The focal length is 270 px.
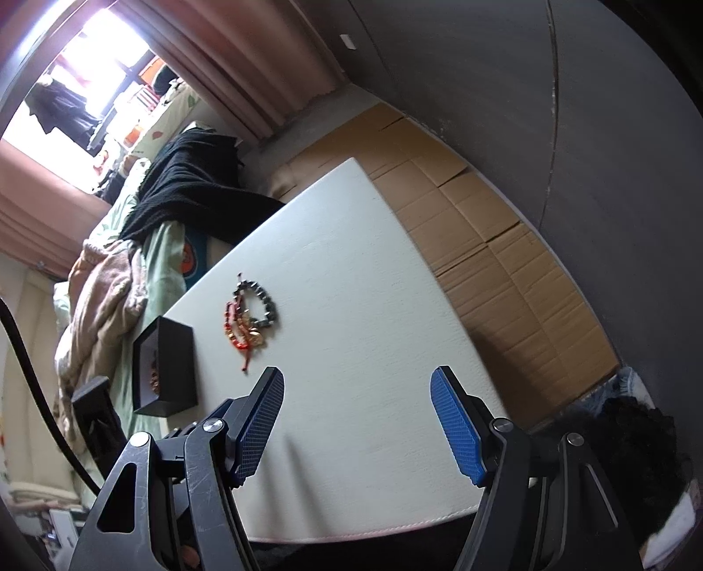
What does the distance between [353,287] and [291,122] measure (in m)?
1.581

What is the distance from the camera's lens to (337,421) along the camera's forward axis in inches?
7.96

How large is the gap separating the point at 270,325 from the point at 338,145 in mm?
1061

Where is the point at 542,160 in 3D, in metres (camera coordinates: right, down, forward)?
(0.371, -0.281, 0.386)

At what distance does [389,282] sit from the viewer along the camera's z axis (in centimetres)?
21.9

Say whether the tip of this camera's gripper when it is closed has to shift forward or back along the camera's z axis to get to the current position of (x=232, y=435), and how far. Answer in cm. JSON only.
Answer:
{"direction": "back", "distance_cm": 5.8}

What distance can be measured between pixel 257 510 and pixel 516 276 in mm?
677

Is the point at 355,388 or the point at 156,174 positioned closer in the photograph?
the point at 355,388

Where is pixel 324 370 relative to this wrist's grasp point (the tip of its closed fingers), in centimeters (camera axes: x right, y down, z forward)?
(-2.8, 2.1, 9.3)

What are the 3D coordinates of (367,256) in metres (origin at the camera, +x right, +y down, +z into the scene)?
(0.011, -0.041, 0.237)

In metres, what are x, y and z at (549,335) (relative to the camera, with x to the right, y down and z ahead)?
(0.442, 0.076, 0.498)

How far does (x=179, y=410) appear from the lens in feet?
0.941

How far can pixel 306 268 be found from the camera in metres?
0.269

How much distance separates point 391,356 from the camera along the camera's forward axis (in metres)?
0.200

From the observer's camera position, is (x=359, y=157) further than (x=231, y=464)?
Yes

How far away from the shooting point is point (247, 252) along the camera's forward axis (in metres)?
0.326

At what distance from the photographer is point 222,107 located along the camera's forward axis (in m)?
1.033

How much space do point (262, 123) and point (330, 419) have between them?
157.3 centimetres

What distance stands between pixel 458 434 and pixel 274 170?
1.401 m

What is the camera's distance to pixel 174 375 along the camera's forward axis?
10.72 inches

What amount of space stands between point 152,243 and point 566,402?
42.87 inches

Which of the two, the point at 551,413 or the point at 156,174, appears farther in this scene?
the point at 156,174

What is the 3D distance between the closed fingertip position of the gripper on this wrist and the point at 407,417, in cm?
7.7

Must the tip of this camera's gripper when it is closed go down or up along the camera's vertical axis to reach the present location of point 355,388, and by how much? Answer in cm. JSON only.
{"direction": "down", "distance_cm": 3.1}

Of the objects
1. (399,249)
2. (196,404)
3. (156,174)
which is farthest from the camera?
(156,174)

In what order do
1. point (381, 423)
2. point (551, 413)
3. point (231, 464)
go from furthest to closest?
point (551, 413), point (381, 423), point (231, 464)

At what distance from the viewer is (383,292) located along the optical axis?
0.219 m
